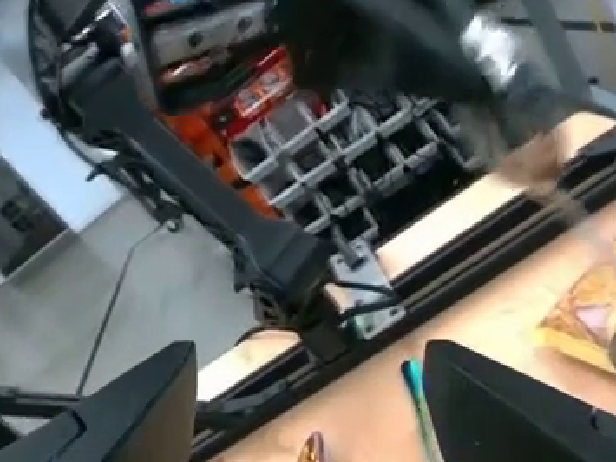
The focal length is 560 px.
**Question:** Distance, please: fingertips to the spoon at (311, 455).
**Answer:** About 17.7 inches straight-line.

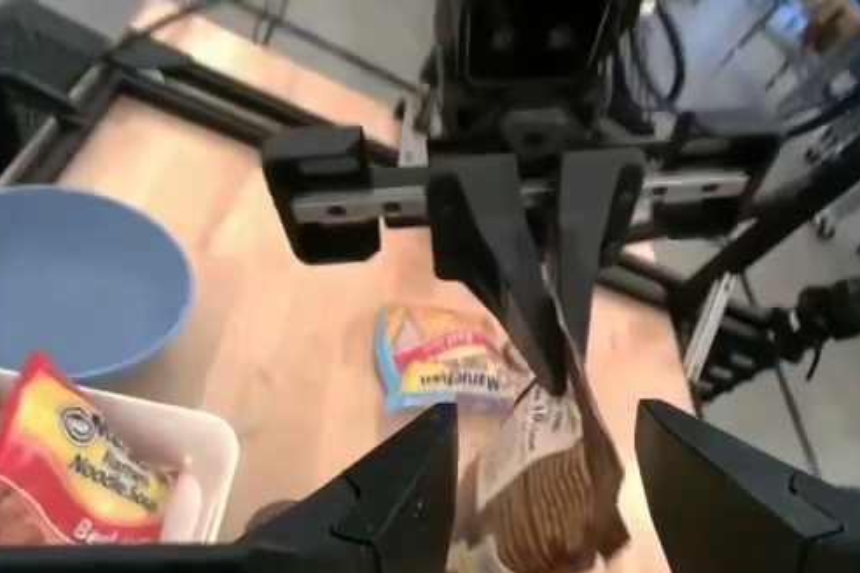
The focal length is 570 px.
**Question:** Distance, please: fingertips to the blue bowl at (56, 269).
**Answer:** About 17.1 inches straight-line.

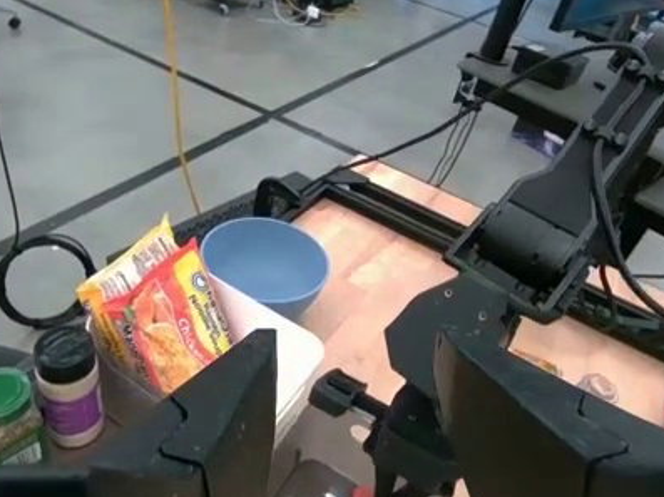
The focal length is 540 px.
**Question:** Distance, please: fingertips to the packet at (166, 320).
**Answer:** About 16.0 inches straight-line.

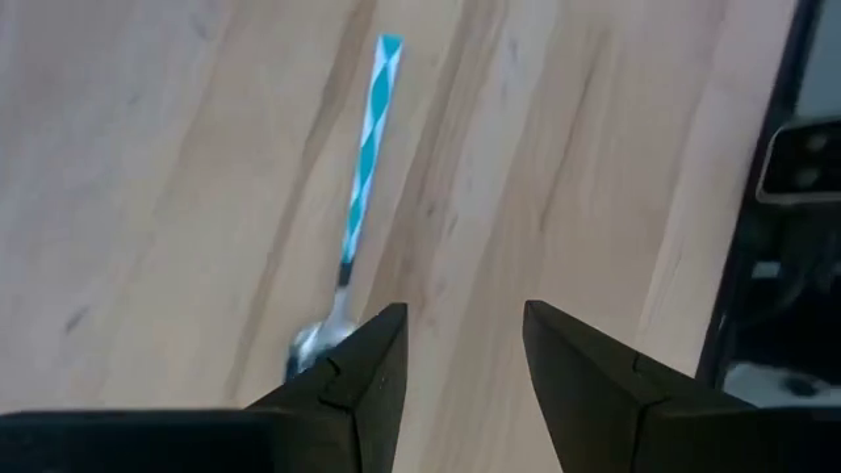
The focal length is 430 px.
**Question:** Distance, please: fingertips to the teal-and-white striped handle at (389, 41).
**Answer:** About 5.5 inches straight-line.

